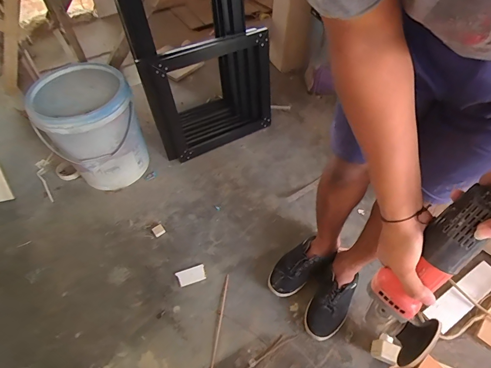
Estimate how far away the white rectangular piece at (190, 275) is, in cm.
96.3
